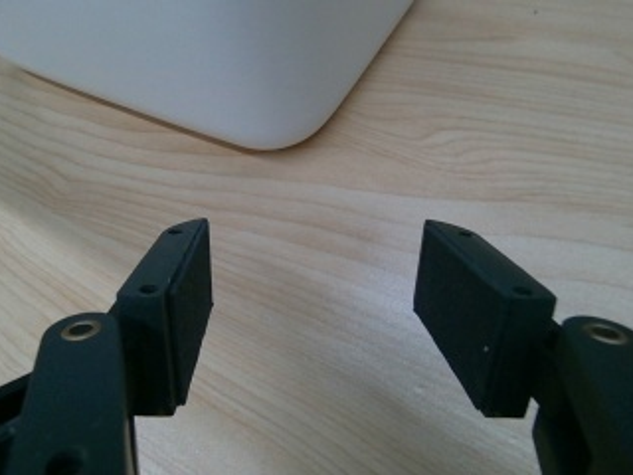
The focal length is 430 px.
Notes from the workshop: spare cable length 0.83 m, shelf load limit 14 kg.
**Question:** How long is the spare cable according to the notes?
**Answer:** 0.83 m

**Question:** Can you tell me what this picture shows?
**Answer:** Two dark gripper fingers reach over a light wood-grain surface, with part of a smooth white object near the top.

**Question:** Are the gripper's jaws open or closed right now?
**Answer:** Open

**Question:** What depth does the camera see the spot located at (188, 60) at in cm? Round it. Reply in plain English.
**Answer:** 16 cm or so.

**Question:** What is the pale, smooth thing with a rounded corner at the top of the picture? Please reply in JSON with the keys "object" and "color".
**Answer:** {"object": "smooth item with a rounded corner, exact type unclear", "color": "white"}

